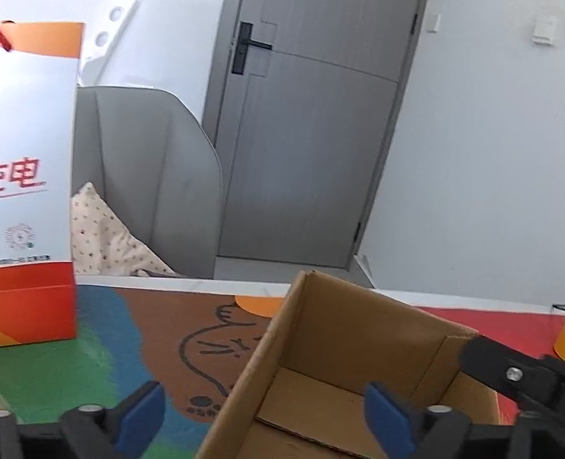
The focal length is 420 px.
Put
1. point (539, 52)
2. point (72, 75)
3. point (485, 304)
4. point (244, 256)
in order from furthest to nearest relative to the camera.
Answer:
point (244, 256) > point (539, 52) > point (485, 304) > point (72, 75)

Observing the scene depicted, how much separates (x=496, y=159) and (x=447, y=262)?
41.3cm

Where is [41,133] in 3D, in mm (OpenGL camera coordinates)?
(-165, 72, -251)

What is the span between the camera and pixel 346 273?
7.031 feet

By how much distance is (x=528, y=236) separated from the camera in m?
1.054

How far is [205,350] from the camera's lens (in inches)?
14.24

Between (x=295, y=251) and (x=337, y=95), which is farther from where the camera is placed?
(x=295, y=251)

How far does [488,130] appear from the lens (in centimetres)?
126.6

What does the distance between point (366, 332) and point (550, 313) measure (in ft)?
1.617

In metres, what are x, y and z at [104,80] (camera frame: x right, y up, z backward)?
(-0.722, 0.641, -1.560)

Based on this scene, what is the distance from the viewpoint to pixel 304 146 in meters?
1.882

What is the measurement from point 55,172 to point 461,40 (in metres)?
1.604

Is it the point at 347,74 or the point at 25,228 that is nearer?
the point at 25,228

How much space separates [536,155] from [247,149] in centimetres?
118.8

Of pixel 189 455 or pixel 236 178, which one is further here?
pixel 236 178

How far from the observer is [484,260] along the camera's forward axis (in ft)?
4.024

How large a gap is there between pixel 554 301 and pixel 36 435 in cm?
115.2

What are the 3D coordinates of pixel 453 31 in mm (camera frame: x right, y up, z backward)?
(688, 823, -1470)

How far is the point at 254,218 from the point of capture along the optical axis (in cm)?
198.6

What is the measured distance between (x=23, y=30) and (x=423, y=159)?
1622 mm

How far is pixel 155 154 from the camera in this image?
82.4 centimetres

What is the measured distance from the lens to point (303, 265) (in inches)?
83.79

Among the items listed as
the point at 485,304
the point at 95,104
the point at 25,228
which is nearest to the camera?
the point at 25,228
